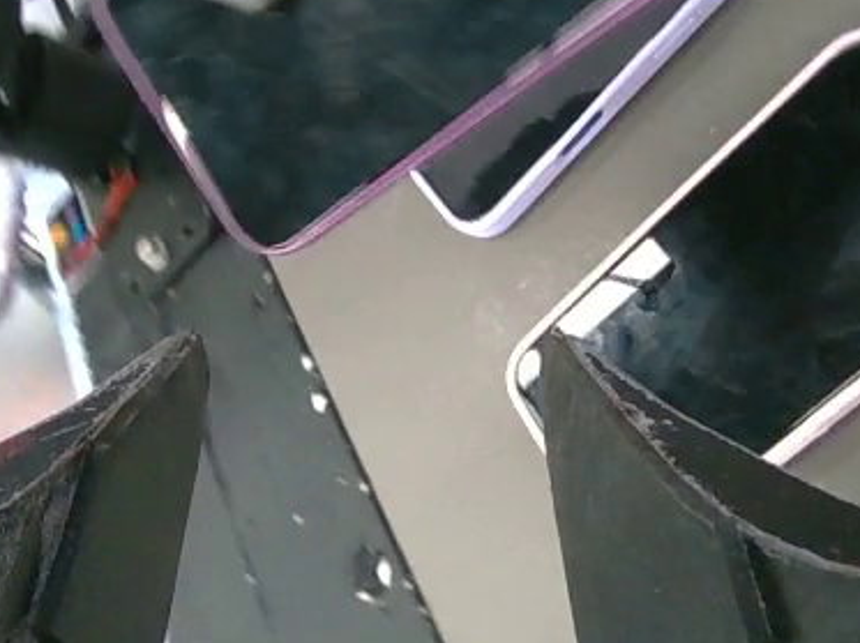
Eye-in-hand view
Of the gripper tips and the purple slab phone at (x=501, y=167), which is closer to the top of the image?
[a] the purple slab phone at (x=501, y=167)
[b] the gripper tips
a

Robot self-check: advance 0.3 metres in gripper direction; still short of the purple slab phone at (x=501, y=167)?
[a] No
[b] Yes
a

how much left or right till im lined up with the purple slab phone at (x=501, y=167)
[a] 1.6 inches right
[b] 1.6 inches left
a

